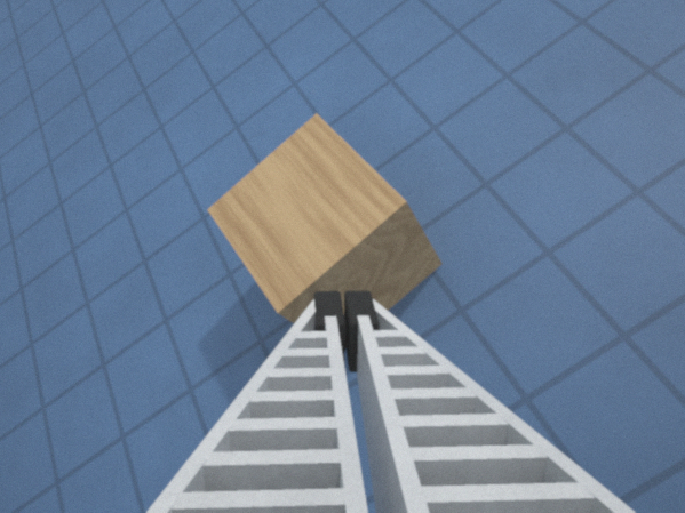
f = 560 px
In the gripper frame, the vertical correction needed to align with the cube near <323, 225> is 1.5 cm up.
From the fingertips, the distance to pixel <8, 118> comes to 29.4 cm.
The depth of pixel <671, 88> is 18.4 cm.
